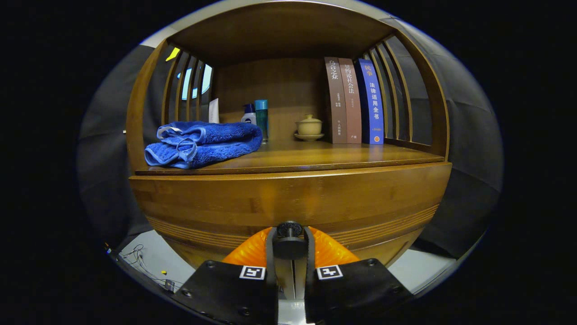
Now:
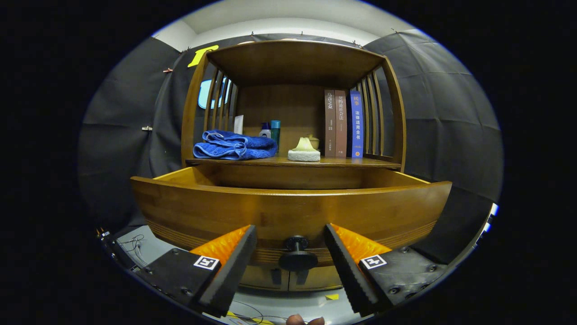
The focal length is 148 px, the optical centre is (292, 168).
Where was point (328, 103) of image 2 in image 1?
[331, 72]
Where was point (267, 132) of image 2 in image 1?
[252, 115]
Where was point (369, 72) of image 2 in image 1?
[378, 41]
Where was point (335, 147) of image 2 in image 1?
[346, 131]
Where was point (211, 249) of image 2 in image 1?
on the gripper
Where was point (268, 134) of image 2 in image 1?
[252, 118]
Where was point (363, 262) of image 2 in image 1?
on the gripper
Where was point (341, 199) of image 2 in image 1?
moved
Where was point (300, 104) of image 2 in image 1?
[292, 79]
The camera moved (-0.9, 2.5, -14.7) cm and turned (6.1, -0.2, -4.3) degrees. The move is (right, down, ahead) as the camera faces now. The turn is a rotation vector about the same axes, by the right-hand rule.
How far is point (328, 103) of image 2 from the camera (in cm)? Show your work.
Same point in image 1: (331, 72)
Lens distortion: too large to triangulate
Depth by eye ≈ 44.6 cm
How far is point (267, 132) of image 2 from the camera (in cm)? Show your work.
Same point in image 1: (252, 115)
Lens distortion: too large to triangulate
Depth by eye ≈ 55.8 cm
